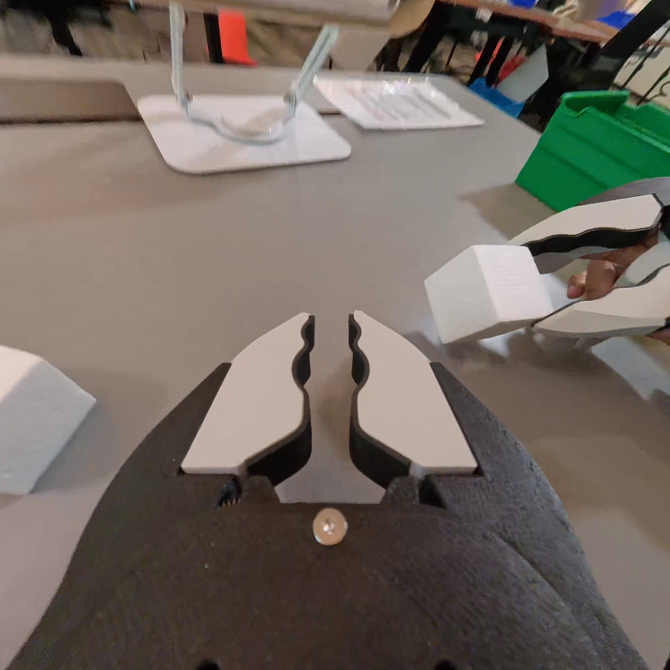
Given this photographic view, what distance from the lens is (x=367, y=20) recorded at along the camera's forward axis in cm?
25.2

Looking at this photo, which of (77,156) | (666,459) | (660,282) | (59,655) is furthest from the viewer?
(77,156)

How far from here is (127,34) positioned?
223.7 cm

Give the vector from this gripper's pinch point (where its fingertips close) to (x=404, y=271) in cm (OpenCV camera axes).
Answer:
(6.7, -5.1, 12.3)

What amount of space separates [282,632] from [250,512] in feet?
0.06

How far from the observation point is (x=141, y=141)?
0.30 m

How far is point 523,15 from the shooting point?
5.983ft

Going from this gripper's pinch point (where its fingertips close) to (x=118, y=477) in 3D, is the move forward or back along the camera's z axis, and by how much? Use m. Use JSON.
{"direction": "back", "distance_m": 0.083}

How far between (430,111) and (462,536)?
0.67 metres

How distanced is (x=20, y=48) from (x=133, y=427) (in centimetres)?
312.0

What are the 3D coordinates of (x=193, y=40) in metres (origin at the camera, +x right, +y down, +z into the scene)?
(-1.225, -2.555, 2.440)

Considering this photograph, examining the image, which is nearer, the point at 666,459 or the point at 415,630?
the point at 415,630

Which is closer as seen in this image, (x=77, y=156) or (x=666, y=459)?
(x=666, y=459)

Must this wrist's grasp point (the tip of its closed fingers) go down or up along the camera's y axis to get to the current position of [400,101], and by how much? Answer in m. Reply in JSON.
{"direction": "up", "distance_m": 0.421}

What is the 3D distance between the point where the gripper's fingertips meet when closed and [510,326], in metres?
0.11

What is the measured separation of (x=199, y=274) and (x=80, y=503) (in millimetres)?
154

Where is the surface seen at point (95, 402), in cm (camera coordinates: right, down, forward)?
(-13.4, 3.8, 15.7)

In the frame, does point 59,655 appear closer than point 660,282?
Yes

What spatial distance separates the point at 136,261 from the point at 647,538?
15.50 inches

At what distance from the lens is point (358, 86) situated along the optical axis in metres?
0.52

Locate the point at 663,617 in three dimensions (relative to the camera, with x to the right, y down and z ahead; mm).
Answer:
(179, 154, 154)

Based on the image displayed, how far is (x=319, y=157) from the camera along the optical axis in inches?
13.64

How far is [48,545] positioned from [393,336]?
0.574 feet

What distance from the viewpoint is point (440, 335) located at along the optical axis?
0.20m

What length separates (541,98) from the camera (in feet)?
8.55

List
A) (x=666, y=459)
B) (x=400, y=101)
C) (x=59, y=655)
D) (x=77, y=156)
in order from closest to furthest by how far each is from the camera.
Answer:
(x=59, y=655), (x=666, y=459), (x=77, y=156), (x=400, y=101)

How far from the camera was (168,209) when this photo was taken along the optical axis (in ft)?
0.82
